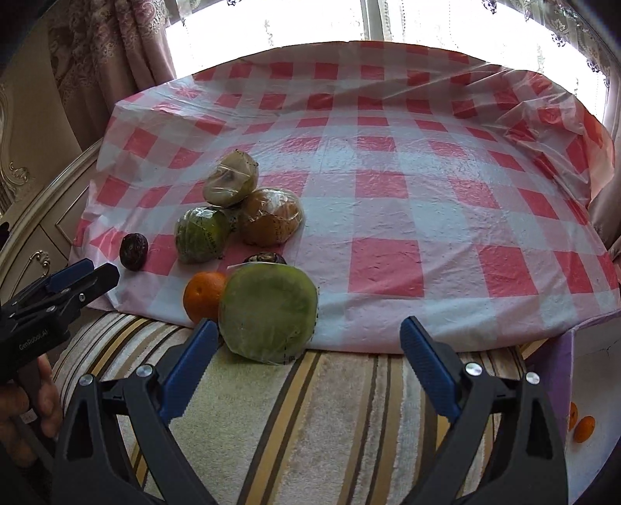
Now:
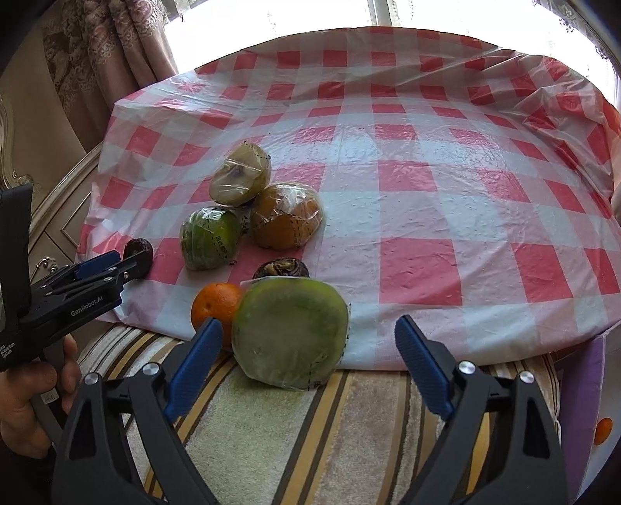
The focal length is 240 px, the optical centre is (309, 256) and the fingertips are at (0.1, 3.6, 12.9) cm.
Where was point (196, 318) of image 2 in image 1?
[188, 300]
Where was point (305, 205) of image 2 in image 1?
[287, 207]
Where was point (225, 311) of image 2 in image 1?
[213, 294]
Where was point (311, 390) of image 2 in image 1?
[286, 364]
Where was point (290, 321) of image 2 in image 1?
[268, 299]
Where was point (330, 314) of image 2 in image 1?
[301, 295]
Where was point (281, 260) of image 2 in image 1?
[263, 254]
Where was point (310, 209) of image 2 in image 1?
[291, 211]
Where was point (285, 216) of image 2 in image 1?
[268, 216]
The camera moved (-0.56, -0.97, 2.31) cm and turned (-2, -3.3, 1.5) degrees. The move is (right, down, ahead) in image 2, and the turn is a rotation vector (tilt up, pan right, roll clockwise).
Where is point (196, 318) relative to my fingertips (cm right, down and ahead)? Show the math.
In image 1: (188, 300)
Lens distortion: large, but it mostly cancels out here
With the camera's turn undone = (188, 300) rotated by (2, 3.3, -1.5) degrees = (207, 293)
Disparity in y = 293 − 318 = -25 px
Pixels from centre = 293 − 256 = 37 px
Depth = (focal length × move down − pixels from centre × move ahead) ÷ disparity = (240 × (-0.97) − 37 × 2.31) ÷ (-25) = (-232.8 − 85.47) ÷ (-25) = -318.27 ÷ (-25) = 12.7 cm
Right of the camera ≈ -6.7 cm
Down from the camera ≈ 3.7 cm
From the fingertips = (right, down, depth) − fingertips = (-6.7, 3.7, 12.7) − (0.1, 3.6, 12.9) = (-6.8, 0.1, -0.2) cm
Would the fingertips close on that exact spot? no
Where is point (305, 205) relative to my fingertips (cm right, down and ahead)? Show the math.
In image 1: (287, 207)
Lens distortion: small
With the camera's turn undone = (287, 207) rotated by (2, 3.3, -1.5) degrees = (299, 199)
Disparity in x = 299 − 305 = -6 px, too small to triangulate
Estimated depth ≈ 17.5 cm
Right of the camera = (x − centre x) × depth ÷ focal length = (305 − 309) × 17.5 ÷ 240 = -0.3 cm
Down from the camera = (y − centre y) × depth ÷ focal length = (205 − 256) × 17.5 ÷ 240 = -3.7 cm
From the fingertips = (right, down, depth) − fingertips = (-0.3, -3.7, 17.5) − (0.1, 3.6, 12.9) = (-0.4, -7.3, 4.6) cm
Would the fingertips close on that exact spot? no
